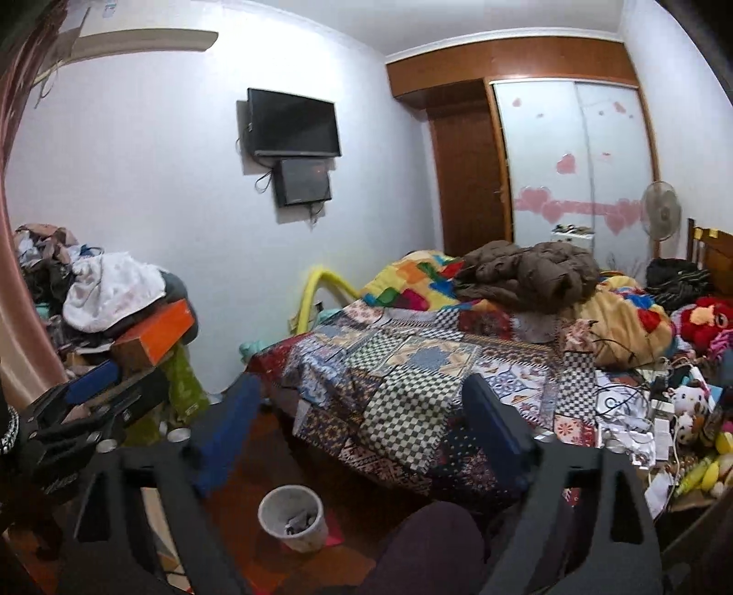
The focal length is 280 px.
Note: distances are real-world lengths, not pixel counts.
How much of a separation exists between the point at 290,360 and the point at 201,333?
2.396 feet

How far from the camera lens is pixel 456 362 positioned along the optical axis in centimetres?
71.4

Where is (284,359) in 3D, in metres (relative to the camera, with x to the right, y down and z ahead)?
(-0.223, 0.172, 0.824)

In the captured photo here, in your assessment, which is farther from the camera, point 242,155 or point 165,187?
point 242,155

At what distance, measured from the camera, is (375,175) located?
2231 mm

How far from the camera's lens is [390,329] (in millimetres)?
963

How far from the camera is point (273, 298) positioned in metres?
1.587

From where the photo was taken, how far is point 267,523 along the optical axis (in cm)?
58.5

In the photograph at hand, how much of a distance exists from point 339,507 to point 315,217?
1.612m

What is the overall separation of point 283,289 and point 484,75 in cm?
249.2

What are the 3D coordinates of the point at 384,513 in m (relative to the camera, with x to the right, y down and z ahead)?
(0.083, 0.681, 0.723)

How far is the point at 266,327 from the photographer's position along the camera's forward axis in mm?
1563

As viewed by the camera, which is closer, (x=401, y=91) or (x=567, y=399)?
(x=567, y=399)

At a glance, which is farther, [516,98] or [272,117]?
[516,98]

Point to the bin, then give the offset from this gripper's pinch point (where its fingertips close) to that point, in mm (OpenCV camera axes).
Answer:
(298, 540), offset (-156, 579, 395)

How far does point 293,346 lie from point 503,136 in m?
2.394

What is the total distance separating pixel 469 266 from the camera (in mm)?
1093

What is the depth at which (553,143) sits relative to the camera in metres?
1.656
